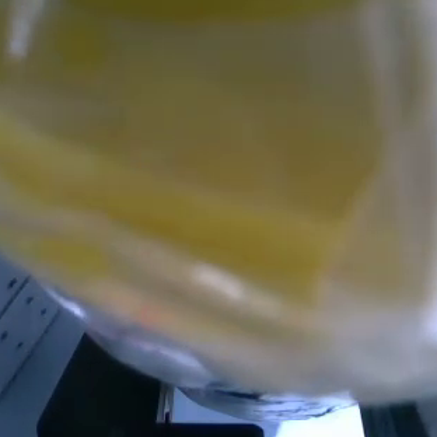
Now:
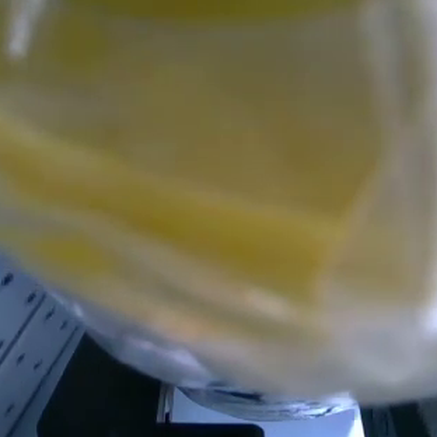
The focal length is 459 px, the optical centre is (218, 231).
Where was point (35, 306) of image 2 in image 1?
[16, 291]
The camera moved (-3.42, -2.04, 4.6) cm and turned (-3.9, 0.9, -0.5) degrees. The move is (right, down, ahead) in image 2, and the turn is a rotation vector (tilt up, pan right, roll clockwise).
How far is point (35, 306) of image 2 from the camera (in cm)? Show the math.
Same point in image 1: (16, 291)
Lens distortion: small
Without the rotation = (16, 291) rotated by (3.9, -0.9, 0.5) degrees = (8, 258)
Disparity in y = 258 - 306 = -48 px
Pixels from centre = 258 - 231 = 27 px
Depth = (focal length * move down - pixels from centre * move ahead) / disparity = (459 * (-2.04) - 27 * 4.6) / (-48) = (-936.36 - 124.2) / (-48) = -1060.56 / (-48) = 22.1 cm
